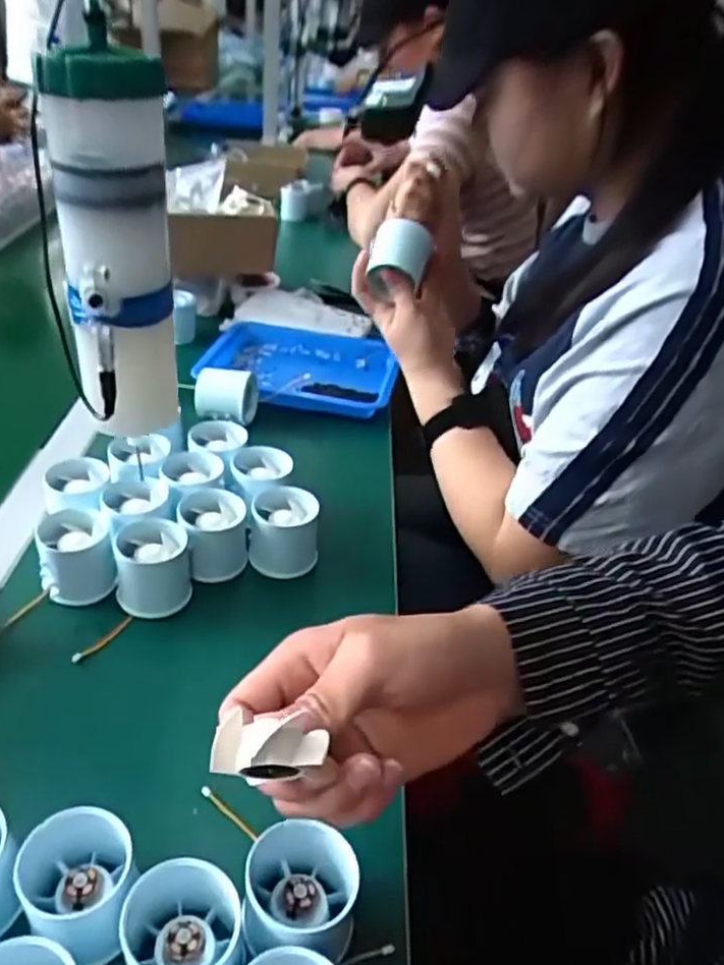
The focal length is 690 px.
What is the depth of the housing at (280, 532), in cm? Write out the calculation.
Opposite edges: (284, 485), (284, 580)
Physical span ≈ 7.4 cm
Apparent span = 580 - 485 = 95 px
Depth = focal length · physical span / apparent span = 690 · 7.4 / 95 = 53.7 cm
